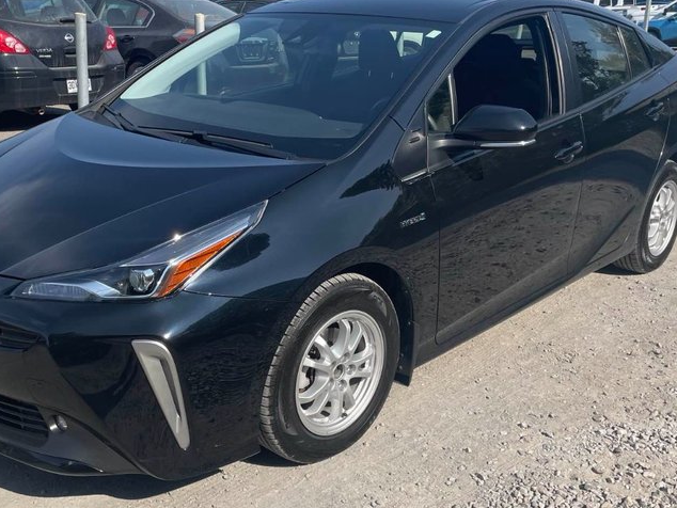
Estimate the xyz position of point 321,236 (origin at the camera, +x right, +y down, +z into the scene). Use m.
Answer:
(-0.06, -0.06, 2.99)

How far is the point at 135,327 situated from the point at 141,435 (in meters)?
0.36

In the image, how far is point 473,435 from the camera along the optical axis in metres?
3.55

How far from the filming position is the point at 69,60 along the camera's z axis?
9336mm

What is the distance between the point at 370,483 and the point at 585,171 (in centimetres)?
205

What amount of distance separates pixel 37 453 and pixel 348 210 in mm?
1333

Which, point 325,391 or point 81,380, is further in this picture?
point 325,391

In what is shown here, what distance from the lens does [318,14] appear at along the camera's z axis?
4234 millimetres

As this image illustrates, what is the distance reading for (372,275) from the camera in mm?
3310

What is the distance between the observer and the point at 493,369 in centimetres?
417

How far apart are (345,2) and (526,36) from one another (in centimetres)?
90

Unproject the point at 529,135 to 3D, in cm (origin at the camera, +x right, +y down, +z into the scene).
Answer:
(76, -48, 354)

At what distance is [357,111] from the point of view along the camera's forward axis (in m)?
3.51

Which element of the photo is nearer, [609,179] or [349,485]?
[349,485]

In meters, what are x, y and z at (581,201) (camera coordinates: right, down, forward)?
(1.20, -0.26, 4.40)

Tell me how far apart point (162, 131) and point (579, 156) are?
201 centimetres

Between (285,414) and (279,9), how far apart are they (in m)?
2.37

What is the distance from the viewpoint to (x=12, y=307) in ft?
8.71

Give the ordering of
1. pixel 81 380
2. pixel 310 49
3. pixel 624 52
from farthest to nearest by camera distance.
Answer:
pixel 624 52
pixel 310 49
pixel 81 380

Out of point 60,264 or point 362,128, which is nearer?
point 60,264

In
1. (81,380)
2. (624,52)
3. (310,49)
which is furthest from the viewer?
(624,52)

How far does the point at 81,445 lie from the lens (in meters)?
2.68

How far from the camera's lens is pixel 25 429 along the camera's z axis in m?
2.76
